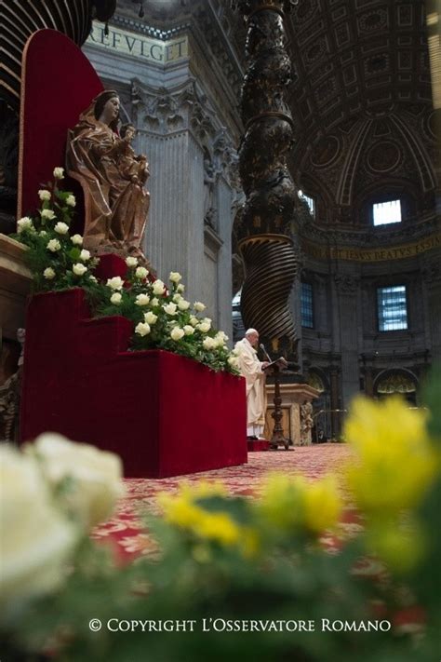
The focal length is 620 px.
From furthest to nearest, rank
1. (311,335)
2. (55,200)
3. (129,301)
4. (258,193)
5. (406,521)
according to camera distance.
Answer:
(311,335), (258,193), (55,200), (129,301), (406,521)

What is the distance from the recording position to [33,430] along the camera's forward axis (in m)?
3.44

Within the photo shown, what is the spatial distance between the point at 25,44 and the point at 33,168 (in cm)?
97

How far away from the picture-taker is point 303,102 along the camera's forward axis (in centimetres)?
2261

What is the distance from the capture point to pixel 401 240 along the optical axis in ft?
83.4

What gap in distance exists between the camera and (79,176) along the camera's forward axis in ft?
14.3

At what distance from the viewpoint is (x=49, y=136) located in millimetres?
4484

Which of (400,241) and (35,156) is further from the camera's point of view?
(400,241)

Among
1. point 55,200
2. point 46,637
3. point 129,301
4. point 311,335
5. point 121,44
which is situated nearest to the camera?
point 46,637

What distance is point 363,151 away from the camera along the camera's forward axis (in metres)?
26.0

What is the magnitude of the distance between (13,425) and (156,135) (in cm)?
911

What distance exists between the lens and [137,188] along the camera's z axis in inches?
182

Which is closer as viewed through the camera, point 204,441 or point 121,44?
point 204,441

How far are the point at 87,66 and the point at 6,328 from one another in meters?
2.58

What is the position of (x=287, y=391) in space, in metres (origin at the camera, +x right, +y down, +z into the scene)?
(1.08, 0.98, 10.00)

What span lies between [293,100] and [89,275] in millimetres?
20250

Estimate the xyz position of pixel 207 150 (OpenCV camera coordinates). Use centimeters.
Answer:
(-26, -380, 1302)

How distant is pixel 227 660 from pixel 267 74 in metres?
8.09

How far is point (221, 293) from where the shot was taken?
44.6ft

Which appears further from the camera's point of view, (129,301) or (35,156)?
(35,156)

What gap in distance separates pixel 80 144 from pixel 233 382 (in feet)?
6.57

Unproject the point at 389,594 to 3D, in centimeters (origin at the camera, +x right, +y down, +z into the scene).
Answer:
(10, 16, 38)

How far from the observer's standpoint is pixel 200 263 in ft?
39.2
